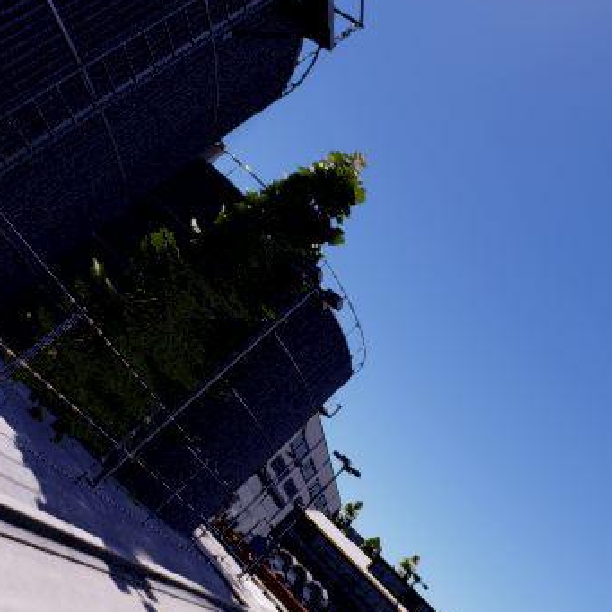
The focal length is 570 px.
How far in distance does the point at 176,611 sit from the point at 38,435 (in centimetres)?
647

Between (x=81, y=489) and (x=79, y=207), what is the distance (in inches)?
306

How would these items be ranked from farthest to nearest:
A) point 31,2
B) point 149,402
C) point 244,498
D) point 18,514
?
point 244,498 > point 149,402 > point 31,2 > point 18,514

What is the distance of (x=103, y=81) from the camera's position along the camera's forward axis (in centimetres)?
1193

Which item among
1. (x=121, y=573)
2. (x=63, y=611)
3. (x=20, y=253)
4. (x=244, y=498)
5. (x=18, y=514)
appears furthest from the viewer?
(x=244, y=498)

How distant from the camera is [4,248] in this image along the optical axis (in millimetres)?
13209

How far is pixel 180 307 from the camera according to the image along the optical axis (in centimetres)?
2078

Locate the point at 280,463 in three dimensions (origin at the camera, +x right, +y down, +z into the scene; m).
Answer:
(-2.62, 16.76, 60.29)

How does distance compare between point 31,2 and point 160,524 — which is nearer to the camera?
point 31,2

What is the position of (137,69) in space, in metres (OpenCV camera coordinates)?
(-3.55, -4.98, 12.35)

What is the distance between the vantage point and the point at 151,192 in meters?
26.7

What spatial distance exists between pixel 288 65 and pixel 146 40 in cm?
605

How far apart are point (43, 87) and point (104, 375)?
10959mm

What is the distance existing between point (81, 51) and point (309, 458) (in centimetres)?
6000

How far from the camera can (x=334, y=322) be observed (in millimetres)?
28523

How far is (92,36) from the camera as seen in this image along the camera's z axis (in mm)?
11202

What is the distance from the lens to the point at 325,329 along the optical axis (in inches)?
1114

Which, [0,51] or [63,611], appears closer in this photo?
[63,611]

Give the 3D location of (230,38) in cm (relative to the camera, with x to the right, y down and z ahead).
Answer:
(-176, -628, 1376)

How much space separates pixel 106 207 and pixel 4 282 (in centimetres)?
319

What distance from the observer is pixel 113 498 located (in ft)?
64.1

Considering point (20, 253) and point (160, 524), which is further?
point (160, 524)

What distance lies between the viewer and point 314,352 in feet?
93.1
